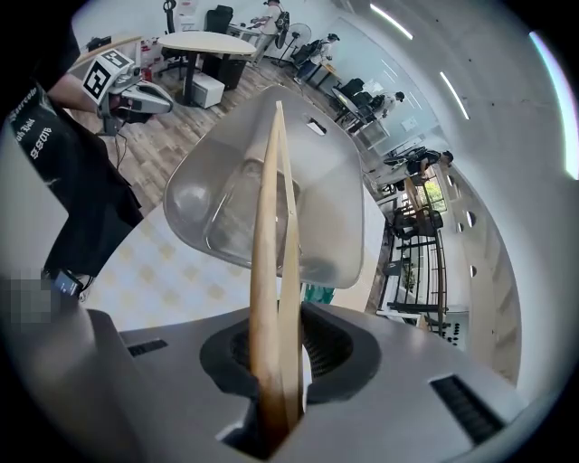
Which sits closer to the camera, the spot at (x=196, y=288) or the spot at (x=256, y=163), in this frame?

The spot at (x=196, y=288).

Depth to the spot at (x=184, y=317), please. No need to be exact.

0.24m.

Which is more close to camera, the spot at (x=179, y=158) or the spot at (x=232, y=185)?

The spot at (x=232, y=185).

